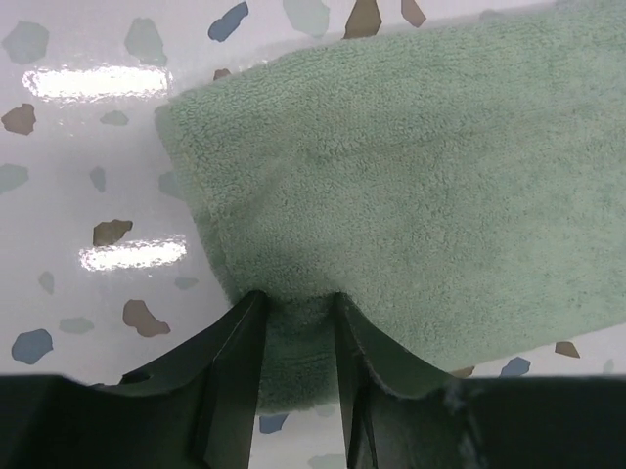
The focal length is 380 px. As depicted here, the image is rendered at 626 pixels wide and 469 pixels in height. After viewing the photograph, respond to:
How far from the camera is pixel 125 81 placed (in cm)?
12.5

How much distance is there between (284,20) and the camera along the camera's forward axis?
129 millimetres

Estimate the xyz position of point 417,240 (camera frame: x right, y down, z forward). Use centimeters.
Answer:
(3.9, 0.1, 15.3)

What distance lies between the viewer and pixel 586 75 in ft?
0.489

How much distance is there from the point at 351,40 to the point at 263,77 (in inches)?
1.35

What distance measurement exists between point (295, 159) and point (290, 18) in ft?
0.157

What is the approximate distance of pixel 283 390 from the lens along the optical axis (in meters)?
0.161

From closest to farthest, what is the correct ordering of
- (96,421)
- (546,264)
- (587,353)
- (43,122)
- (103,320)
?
(96,421) → (43,122) → (103,320) → (546,264) → (587,353)

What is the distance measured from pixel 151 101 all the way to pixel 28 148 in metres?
0.043

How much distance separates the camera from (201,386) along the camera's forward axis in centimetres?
6.8

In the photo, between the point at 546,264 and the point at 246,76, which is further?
the point at 546,264

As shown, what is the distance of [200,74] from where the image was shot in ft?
0.422

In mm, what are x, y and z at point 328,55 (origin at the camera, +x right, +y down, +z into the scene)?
(3, -63, 131)

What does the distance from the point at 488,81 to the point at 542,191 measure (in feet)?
0.172

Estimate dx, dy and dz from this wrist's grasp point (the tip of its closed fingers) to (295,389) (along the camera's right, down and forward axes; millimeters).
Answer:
(-2, 40, 14)

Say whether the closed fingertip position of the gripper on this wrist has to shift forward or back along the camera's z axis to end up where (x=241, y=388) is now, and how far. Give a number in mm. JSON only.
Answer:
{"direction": "back", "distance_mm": 53}

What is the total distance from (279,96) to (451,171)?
0.071 m

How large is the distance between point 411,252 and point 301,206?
48 mm

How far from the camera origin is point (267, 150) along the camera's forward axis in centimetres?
13.4

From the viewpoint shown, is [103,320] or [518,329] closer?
[103,320]

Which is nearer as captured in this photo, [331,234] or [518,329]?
[331,234]

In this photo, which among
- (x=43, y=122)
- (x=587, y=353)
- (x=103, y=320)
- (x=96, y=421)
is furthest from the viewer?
(x=587, y=353)

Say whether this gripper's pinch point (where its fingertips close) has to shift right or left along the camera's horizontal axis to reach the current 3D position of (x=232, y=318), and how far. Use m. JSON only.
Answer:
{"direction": "left", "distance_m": 0.018}

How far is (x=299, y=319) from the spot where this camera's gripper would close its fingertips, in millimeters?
11

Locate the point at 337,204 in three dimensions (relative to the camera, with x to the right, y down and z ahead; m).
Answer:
(0.007, -0.012, 0.143)

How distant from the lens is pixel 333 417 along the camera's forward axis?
0.579ft

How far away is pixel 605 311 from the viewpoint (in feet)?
0.602
